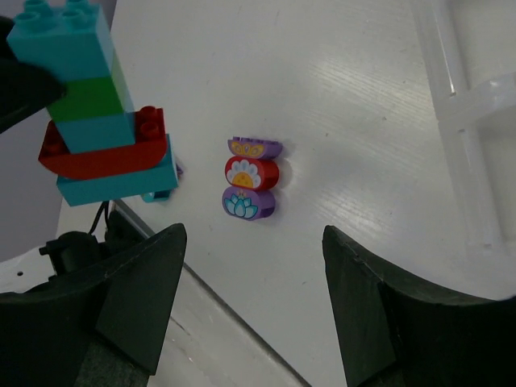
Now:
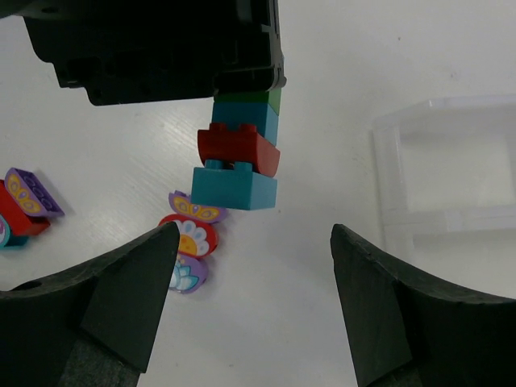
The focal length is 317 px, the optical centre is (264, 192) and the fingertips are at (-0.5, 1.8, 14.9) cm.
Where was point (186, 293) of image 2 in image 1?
[251, 220]
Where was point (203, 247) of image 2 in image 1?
[257, 180]
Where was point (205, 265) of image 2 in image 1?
[271, 195]
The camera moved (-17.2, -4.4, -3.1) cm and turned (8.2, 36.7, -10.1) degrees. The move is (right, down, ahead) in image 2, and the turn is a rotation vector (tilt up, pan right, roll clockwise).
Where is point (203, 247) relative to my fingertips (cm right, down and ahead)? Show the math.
In image 1: (257, 180)
Lens distortion: small
Corrected for the turn = (257, 180) rotated by (-8.2, -36.7, 10.1) degrees = (15, 207)
Shift in x = 15 - 203 = -188 px
Pixels from centre = 15 - 264 = -249 px
Depth = (focal length * move right - pixels from centre * move ahead) / shift = (317 * (-17.2) - (-249) * (-3.1)) / (-188) = (-5452.4 - 771.9) / (-188) = -6224.3 / (-188) = 33.1 cm
Right of the camera = (x - centre x) * depth / focal length = (203 - 264) * 33.1 / 317 = -6.4 cm
Down from the camera = (y - centre y) * depth / focal length = (247 - 192) * 33.1 / 317 = 5.7 cm
Offset = (right, down, depth) - fingertips = (-6.4, 5.7, 33.1) - (-0.5, 1.8, 14.9) = (-5.9, 3.9, 18.2) cm
Between the fingers? no
